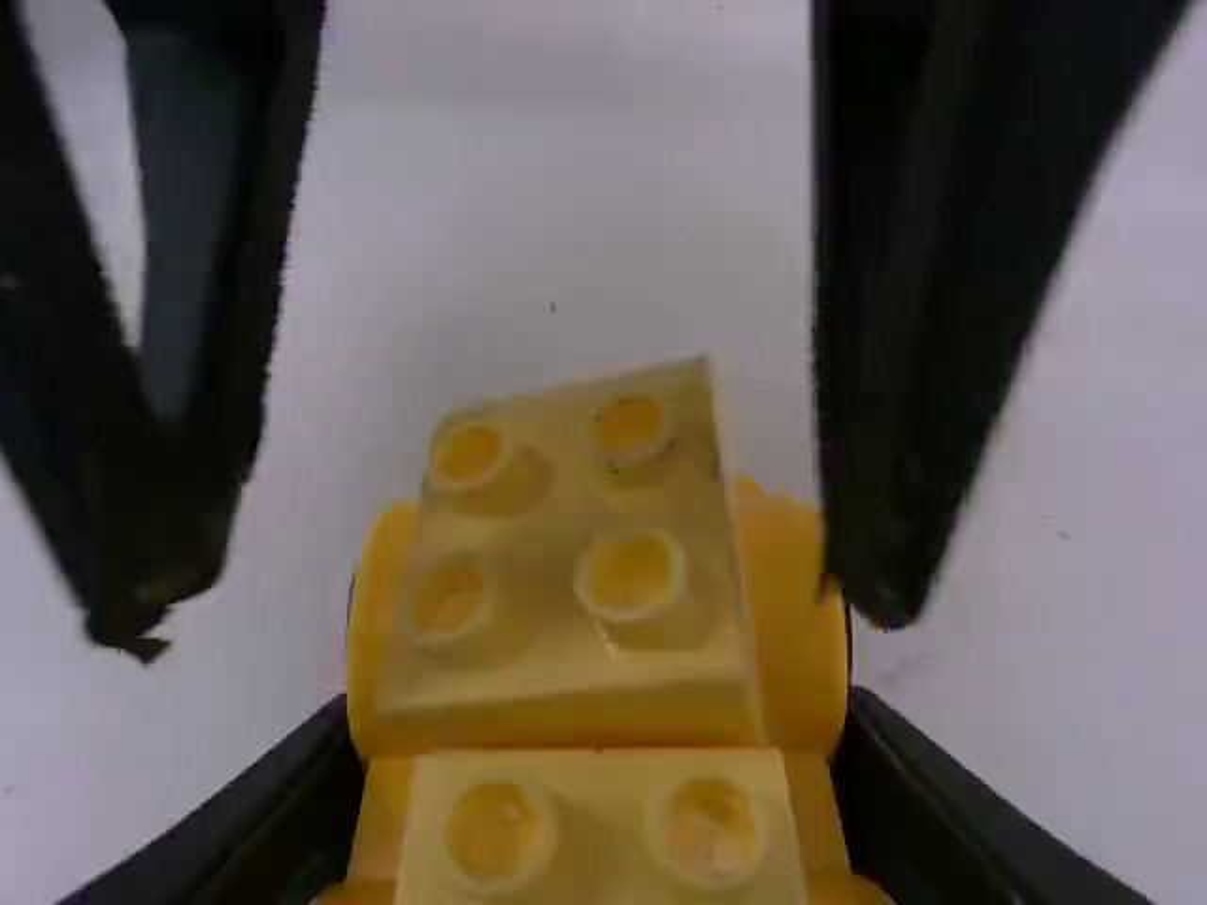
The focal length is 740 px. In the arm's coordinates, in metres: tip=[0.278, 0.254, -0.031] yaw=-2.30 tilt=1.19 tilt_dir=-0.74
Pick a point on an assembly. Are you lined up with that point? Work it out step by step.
Assembly: pixel (570, 568)
Going straight down, the gripper lands at: (611, 732)
Gap right in the image ≈ -0.005 m
Gap up in the image ≈ 0.002 m
Image right, in the arm's axes = (cos(yaw), sin(yaw)) = (cos(-2.30), sin(-2.30)) = (-0.666, -0.746)
Image up, in the arm's axes = (-sin(yaw), cos(yaw)) = (0.746, -0.666)
Move = gap right × image right + gap up × image up = -0.005 × (-0.666, -0.746) + 0.002 × (0.746, -0.666) = (0.005, 0.002) m
New position = tip + move = (0.278, 0.254) + (0.005, 0.002) = (0.283, 0.256) m
Length of the move = √(0.005² + 0.002²) = 0.005 m
Lined up (within 0.02 m)? 0.005 < 0.02, so yes
